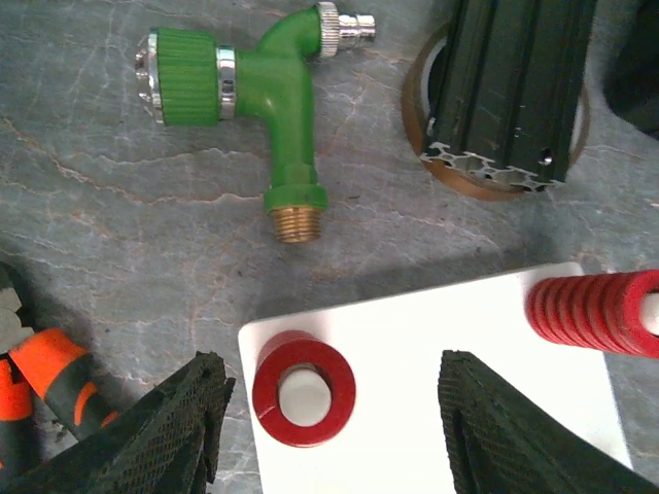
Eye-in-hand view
[request] What's the z-distance of the point at <285, 459> from the camera? Don't use digits.
[reply] sixteen centimetres
[request] What depth would a depth sensor at the camera report for the point at <508, 394>? Don't use digits.
[reply] seven centimetres
[request] Is the point at <147, 19> at less than 10 centimetres from the camera?
[reply] no
[request] Any idea how far the point at <125, 257> is from the point at <147, 19>? Don't use digits.
[reply] twelve centimetres
[request] Find the depth of the point at <237, 192>. Don't use digits.
[reply] nineteen centimetres
[request] Estimate the distance that separates the point at <508, 394> and the point at <237, 192>. Don't use digits.
[reply] fifteen centimetres
[request] Distance, the point at <285, 459> to the point at <597, 379>? Don't use digits.
[reply] fifteen centimetres
